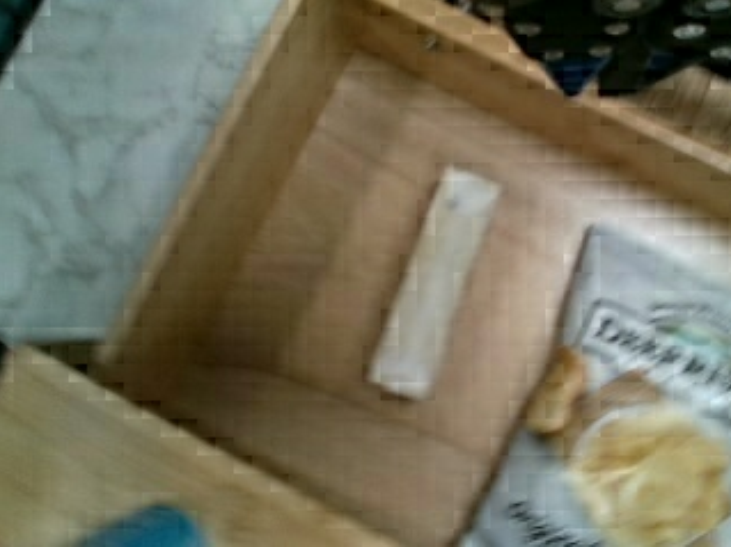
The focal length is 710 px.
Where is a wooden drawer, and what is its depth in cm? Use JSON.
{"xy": [244, 168], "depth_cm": 34.2}
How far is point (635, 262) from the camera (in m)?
0.362
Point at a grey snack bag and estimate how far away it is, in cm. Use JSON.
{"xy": [670, 392], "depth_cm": 33.4}
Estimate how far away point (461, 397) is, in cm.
38.0
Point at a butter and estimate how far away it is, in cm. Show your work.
Location: (434, 282)
Endpoints: (395, 395), (472, 175)
Apparent size = √((472 − 395)² + (395 − 175)²) = 233 px
Physical size ≈ 11.8 cm
Depth = focal length × physical size / apparent size = 710 × 11.8 / 233 = 36.0 cm
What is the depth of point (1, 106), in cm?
44.7
